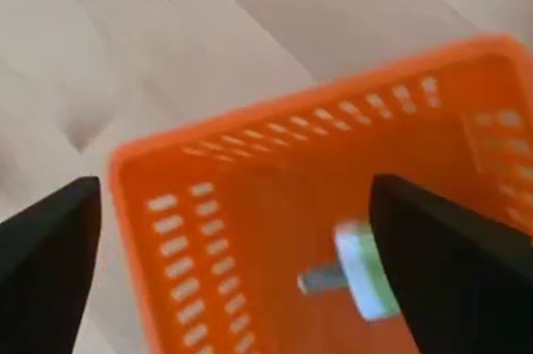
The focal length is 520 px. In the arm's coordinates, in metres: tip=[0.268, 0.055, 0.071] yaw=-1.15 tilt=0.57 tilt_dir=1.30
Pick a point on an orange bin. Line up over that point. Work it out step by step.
Orange bin: at (323, 186)
Spot straight below the gripper: (328, 162)
Offset right in the image ~ -0.002 m
Offset up in the image ~ -0.009 m
Image right, in the arm's axes = (cos(yaw), sin(yaw)) = (cos(-1.15), sin(-1.15)) = (0.408, -0.913)
Image up, in the arm's axes = (-sin(yaw), cos(yaw)) = (0.913, 0.408)
Move = offset right * image right + offset up * image up = -0.002 * (0.408, -0.913) + (-0.009) * (0.913, 0.408) = (-0.009, -0.002) m
Goal = tip + move = (0.268, 0.055) + (-0.009, -0.002) = (0.259, 0.053) m
Length of the move = sqrt((-0.009)**2 + (-0.002)**2) = 0.009 m
Lined up before the move (within 0.02 m)? 0.009 < 0.02, so yes
